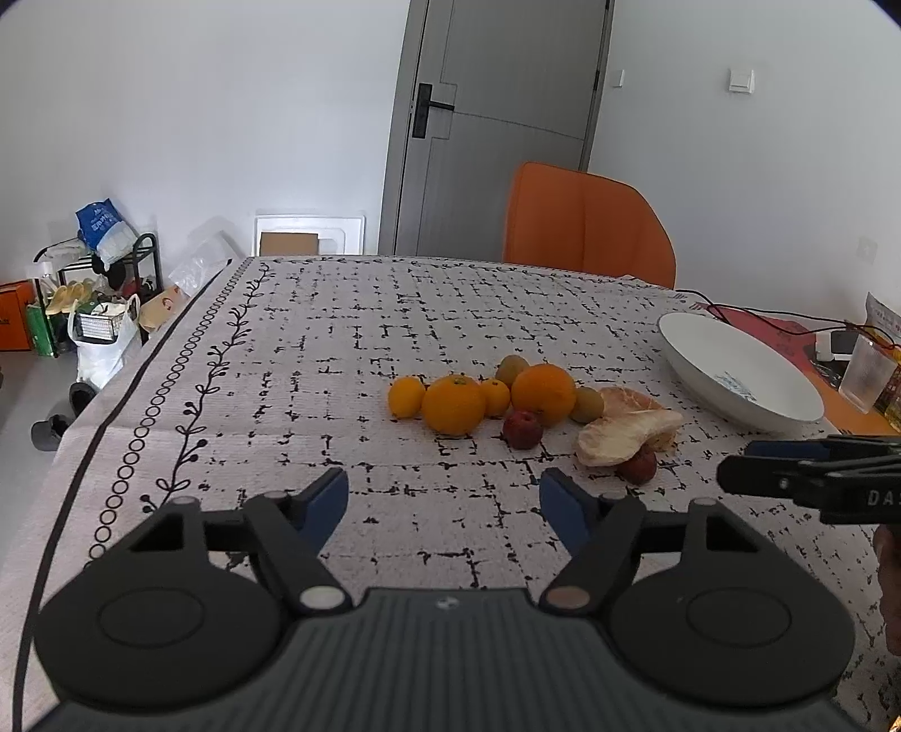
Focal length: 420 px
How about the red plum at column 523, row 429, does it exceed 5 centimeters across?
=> Nope.
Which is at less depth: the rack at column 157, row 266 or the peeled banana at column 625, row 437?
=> The peeled banana.
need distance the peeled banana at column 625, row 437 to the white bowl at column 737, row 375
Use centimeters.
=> Approximately 26.7 centimeters.
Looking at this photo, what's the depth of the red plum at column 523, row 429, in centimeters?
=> Approximately 24.7 centimeters.
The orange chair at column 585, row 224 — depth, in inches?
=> Approximately 34.1 inches.
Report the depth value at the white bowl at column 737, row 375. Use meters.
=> Approximately 0.384 meters.
